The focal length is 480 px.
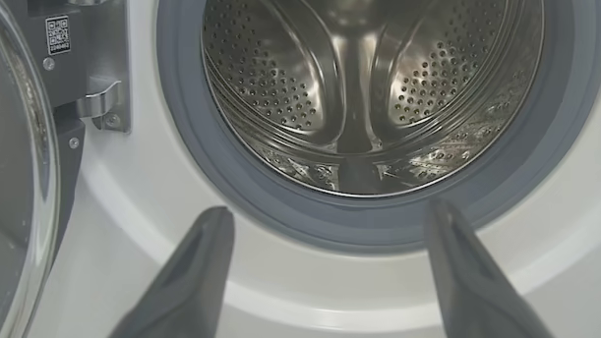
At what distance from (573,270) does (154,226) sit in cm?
36.0

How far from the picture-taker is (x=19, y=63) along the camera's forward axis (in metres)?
0.189

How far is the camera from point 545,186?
396mm

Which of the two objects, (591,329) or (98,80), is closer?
(98,80)

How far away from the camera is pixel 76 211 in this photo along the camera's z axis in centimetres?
38.4

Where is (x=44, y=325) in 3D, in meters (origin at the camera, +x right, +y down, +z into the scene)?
(-0.221, 0.136, 0.447)

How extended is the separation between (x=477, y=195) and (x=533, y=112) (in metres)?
0.082

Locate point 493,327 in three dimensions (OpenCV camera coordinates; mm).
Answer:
(31, 25, 77)

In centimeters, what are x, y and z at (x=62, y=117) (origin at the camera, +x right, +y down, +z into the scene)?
(-15.0, -3.3, 31.6)

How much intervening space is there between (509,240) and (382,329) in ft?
0.461

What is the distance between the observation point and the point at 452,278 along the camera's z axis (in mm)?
87

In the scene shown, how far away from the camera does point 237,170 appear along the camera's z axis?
1.256 ft

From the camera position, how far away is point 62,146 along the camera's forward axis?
0.318 m

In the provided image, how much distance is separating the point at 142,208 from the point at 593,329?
1.404 feet

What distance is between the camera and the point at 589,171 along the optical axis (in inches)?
15.24

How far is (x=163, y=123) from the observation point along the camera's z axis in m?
0.365

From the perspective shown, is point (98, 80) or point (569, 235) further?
point (569, 235)

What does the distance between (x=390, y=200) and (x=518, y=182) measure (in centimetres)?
11.0

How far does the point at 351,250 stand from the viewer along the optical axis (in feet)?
1.415
